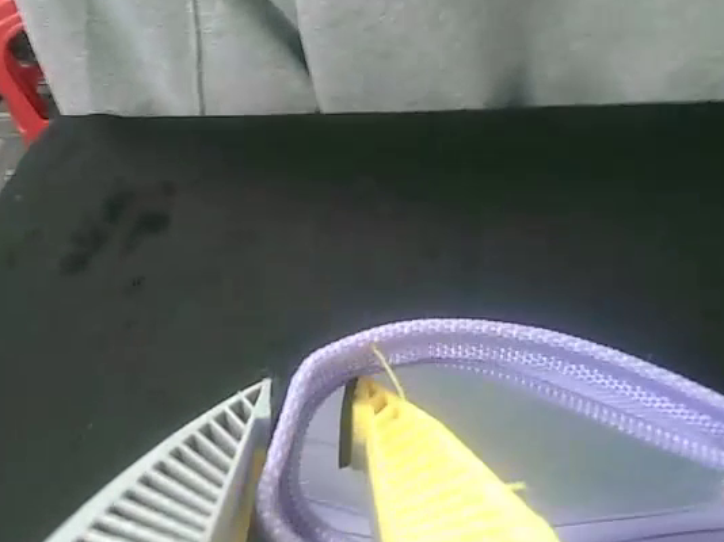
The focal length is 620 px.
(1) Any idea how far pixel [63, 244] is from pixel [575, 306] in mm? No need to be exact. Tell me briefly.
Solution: Estimated: 277 millimeters.
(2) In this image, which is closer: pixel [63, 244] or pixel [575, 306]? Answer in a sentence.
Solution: Pixel [575, 306] is closest.
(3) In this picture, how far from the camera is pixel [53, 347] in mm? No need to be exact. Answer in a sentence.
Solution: Its depth is about 324 millimeters.
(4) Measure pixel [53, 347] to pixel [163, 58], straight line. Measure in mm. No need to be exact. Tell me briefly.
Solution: Roughly 192 millimeters in a straight line.
